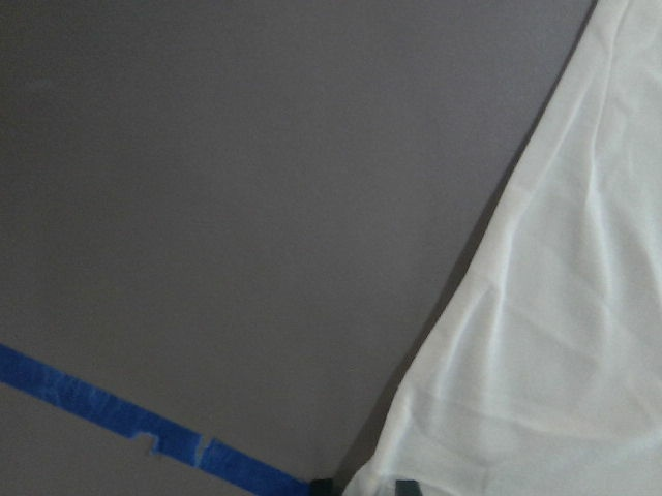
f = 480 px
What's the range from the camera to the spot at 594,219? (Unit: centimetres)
16.6
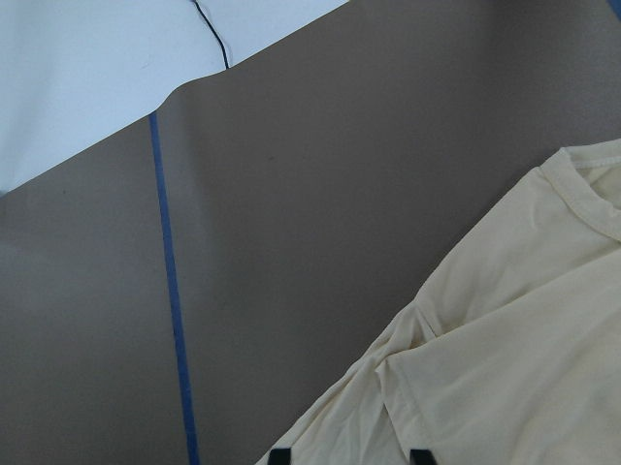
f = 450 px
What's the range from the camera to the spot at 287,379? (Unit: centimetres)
33.4
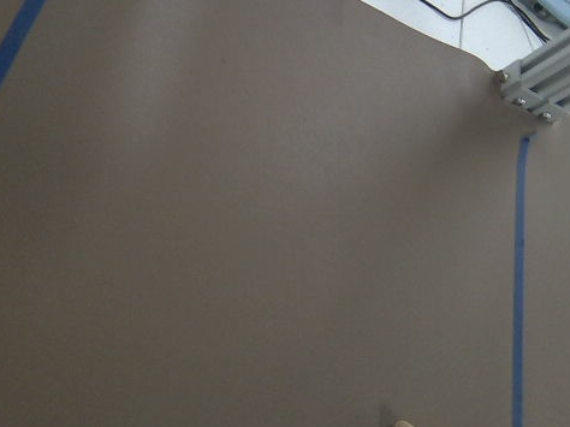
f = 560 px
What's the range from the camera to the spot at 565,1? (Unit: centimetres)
74.9
